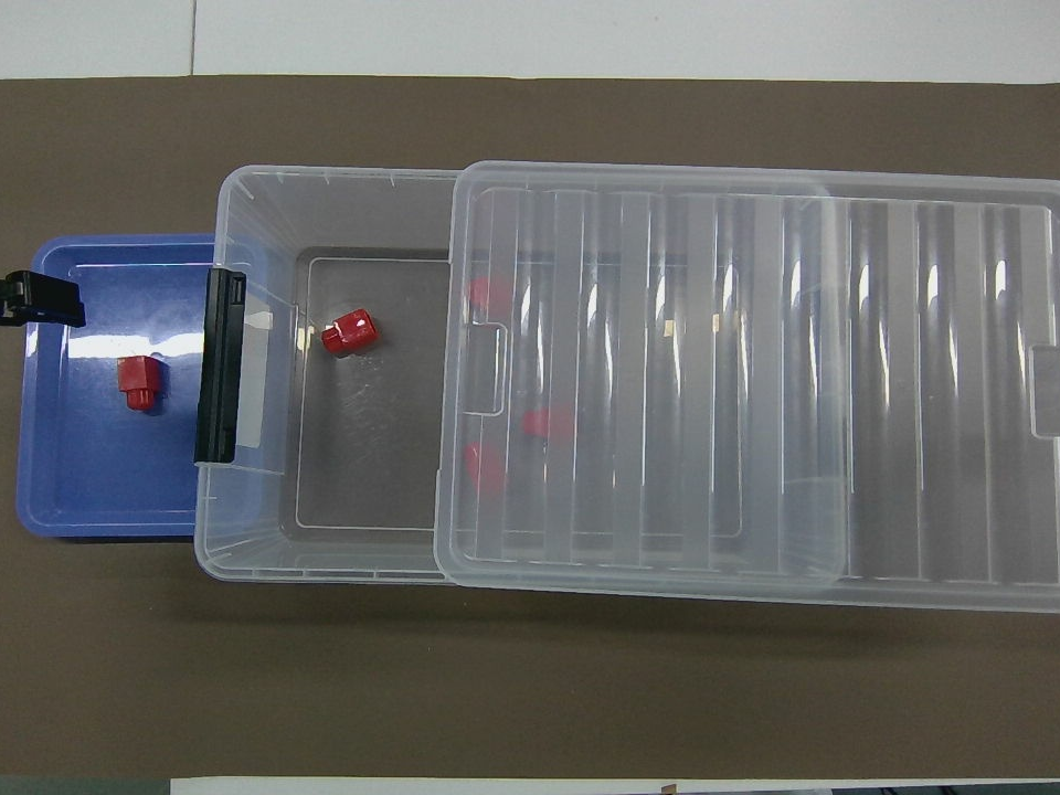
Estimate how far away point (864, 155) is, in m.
0.886
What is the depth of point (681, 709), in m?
0.817
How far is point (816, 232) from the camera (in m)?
0.709
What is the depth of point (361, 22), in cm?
91.3
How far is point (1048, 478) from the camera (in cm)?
66.3
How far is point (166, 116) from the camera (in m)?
0.891
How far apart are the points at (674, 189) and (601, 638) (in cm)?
47.9
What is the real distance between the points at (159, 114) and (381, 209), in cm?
28.8
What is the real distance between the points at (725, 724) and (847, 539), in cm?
28.3
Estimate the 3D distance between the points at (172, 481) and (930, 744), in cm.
87.3
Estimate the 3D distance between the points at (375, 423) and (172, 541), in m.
0.256
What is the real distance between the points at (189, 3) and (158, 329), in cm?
40.5
